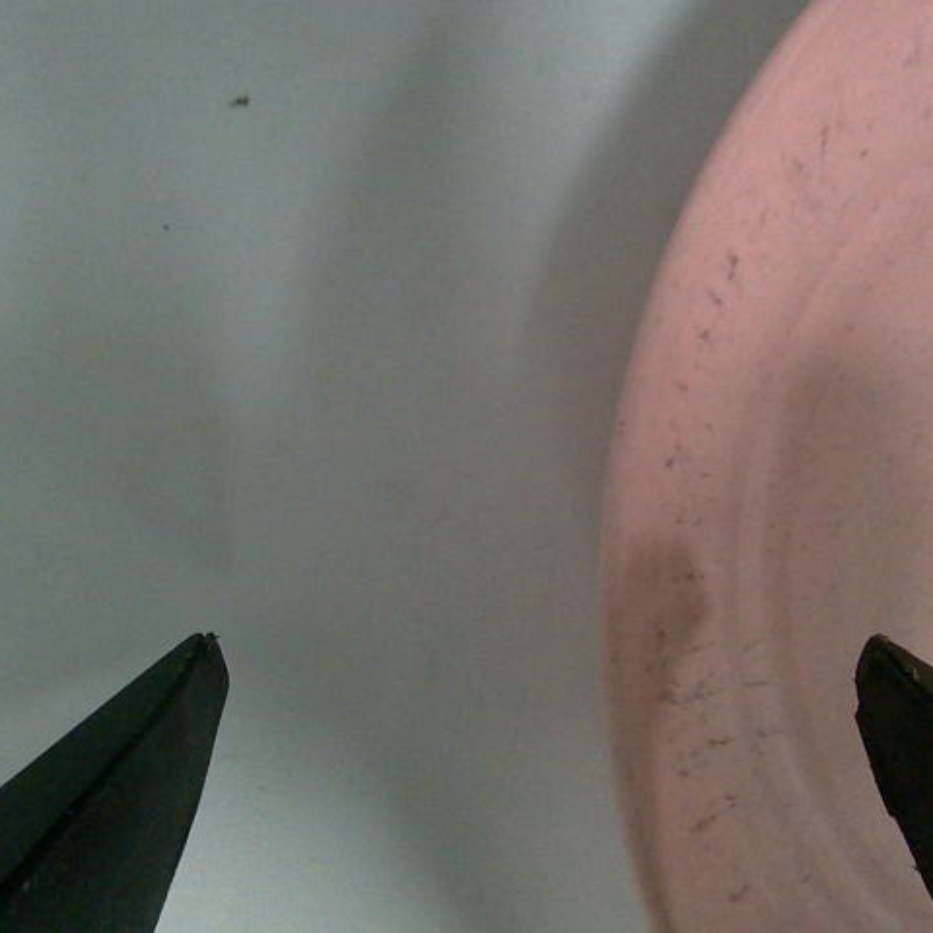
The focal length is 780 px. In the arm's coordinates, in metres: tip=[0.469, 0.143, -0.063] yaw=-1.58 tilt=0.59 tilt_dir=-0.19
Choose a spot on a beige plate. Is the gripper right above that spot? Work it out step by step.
Beige plate: at (846, 461)
Going straight down, the gripper lands at: (504, 628)
Gap right in the image ≈ 0.054 m
Gap up in the image ≈ 0.026 m
Image right, in the arm's axes = (cos(yaw), sin(yaw)) = (cos(-1.58), sin(-1.58)) = (-0.009, -1.000)
Image up, in the arm's axes = (-sin(yaw), cos(yaw)) = (1.000, -0.009)
Move = gap right × image right + gap up × image up = 0.054 × (-0.009, -1.000) + 0.026 × (1.000, -0.009) = (0.026, -0.054) m
New position = tip + move = (0.469, 0.143) + (0.026, -0.054) = (0.495, 0.089) m
Distance to move = √(0.026² + (-0.054)²) = 0.060 m
Lined up (within 0.02 m)? 0.060 ≥ 0.02, so no
